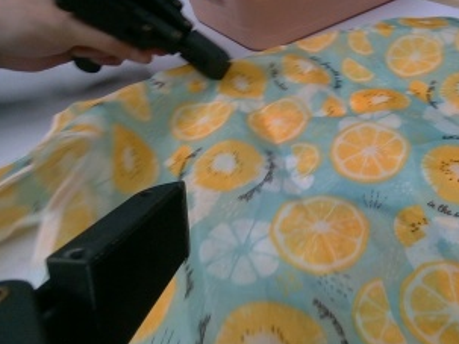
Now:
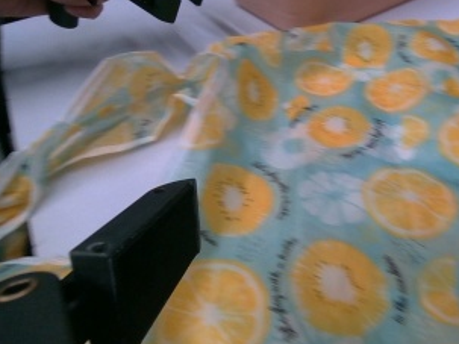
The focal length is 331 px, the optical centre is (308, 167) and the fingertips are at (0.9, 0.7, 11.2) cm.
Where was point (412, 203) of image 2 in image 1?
[325, 233]
